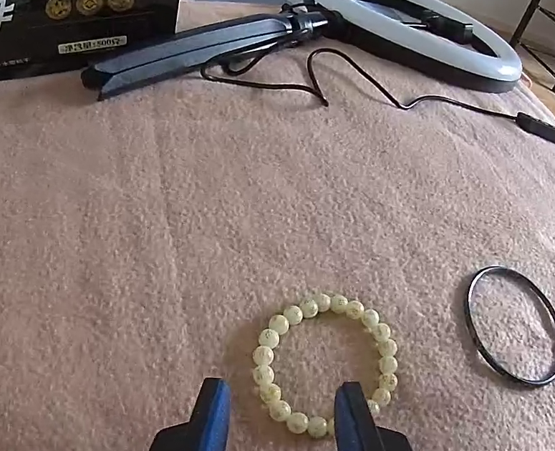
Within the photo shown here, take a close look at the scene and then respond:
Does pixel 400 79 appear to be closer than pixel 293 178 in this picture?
No

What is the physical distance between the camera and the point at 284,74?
306 millimetres

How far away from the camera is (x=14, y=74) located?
0.827 feet

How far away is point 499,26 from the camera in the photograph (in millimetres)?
1770

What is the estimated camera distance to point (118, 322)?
0.160 meters

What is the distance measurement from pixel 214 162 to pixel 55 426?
0.152 metres

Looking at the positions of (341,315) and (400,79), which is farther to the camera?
(400,79)

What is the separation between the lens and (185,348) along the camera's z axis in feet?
0.525

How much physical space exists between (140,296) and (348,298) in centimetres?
8.9

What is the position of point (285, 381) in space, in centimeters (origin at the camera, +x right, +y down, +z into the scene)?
(0.3, 5.9, 15.9)

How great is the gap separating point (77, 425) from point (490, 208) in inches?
10.05

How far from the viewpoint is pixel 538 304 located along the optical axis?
21.5 centimetres

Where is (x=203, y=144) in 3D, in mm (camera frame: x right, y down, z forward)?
(-40, -45, 239)

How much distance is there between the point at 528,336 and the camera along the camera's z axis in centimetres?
19.8

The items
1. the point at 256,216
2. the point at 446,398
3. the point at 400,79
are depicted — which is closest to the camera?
the point at 446,398

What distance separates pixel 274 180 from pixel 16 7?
197 mm

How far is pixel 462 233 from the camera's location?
0.239m

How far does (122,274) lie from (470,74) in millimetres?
345

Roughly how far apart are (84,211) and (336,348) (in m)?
0.129

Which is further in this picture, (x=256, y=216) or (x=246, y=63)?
(x=246, y=63)

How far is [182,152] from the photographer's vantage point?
23.2cm

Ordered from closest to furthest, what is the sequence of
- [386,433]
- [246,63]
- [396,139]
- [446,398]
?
[386,433]
[446,398]
[396,139]
[246,63]

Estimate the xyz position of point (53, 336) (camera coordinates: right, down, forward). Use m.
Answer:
(-0.086, 0.041, 0.150)
